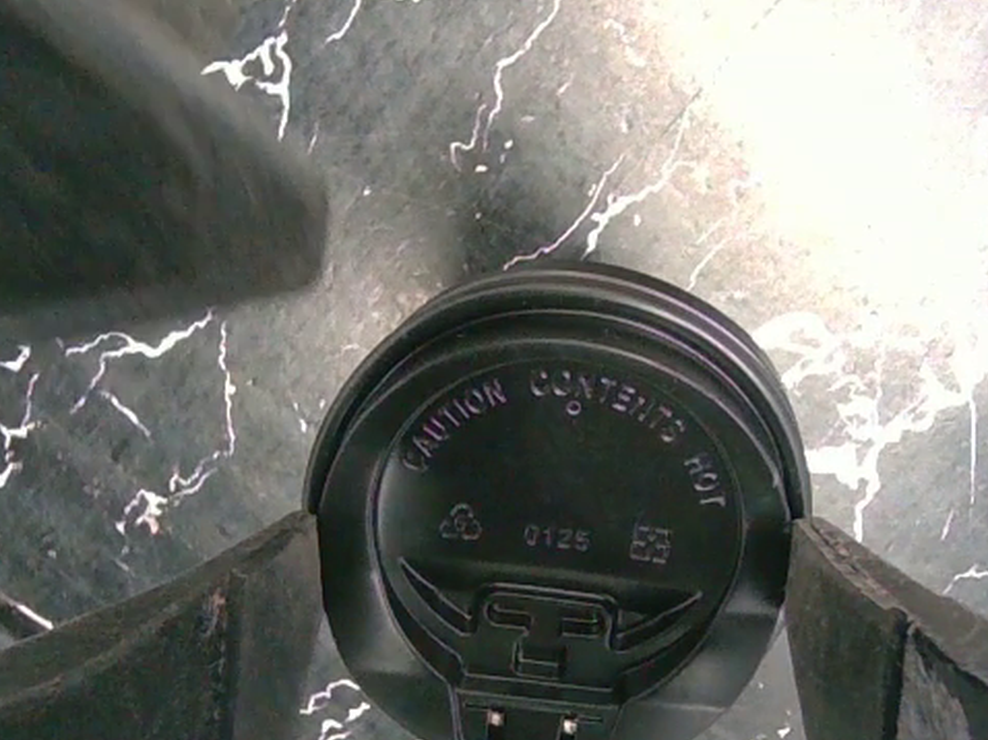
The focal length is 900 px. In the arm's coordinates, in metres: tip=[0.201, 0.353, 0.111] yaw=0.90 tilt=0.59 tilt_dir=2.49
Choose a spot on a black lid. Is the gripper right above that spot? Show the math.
Black lid: pixel (557, 492)
Going straight down, the gripper lands at: (551, 534)
Offset right in the picture ≈ 0.001 m
Offset up in the picture ≈ 0.010 m
Picture right, in the arm's axes = (cos(yaw), sin(yaw)) = (cos(0.90), sin(0.90)) = (0.622, 0.783)
Picture up, in the arm's axes = (-sin(yaw), cos(yaw)) = (-0.783, 0.622)
Move = offset right × picture right + offset up × picture up = 0.001 × (0.622, 0.783) + 0.010 × (-0.783, 0.622) = (-0.007, 0.007) m
Target = tip + move = (0.201, 0.353) + (-0.007, 0.007) = (0.194, 0.360) m
Distance to move = √((-0.007)² + 0.007²) = 0.010 m
Lined up (within 0.02 m)? 0.010 < 0.02, so yes
